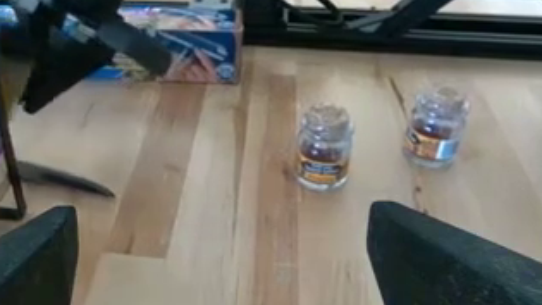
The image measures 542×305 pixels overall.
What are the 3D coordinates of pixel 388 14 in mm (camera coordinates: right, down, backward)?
(122, -148, -623)

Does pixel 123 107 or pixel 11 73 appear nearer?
pixel 11 73

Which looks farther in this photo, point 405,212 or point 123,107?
point 123,107

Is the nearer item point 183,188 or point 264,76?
point 183,188

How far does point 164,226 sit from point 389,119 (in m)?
0.239

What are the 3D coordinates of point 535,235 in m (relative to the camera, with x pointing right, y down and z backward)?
(0.179, 0.056, -0.425)

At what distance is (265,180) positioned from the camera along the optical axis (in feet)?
1.466

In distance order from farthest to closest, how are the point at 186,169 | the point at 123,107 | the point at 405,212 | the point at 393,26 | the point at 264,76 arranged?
the point at 393,26 → the point at 264,76 → the point at 123,107 → the point at 186,169 → the point at 405,212

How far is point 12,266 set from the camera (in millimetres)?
72

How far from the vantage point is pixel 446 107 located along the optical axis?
45.3 centimetres

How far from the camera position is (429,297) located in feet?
0.303

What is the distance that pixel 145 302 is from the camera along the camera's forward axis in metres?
0.342

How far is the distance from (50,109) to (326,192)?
0.266 metres

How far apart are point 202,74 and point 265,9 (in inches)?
4.62

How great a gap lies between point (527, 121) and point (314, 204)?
9.20 inches

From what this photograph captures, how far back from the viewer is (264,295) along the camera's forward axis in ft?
1.169

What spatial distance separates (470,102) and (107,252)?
1.218 feet

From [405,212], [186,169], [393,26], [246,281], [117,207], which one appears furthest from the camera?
[393,26]

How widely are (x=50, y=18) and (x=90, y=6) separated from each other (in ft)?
0.111

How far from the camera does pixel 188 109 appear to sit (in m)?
0.519

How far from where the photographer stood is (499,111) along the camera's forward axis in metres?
0.556

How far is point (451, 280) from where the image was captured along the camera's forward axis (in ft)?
0.283

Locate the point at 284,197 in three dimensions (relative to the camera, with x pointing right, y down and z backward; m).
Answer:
(0.008, 0.034, -0.434)
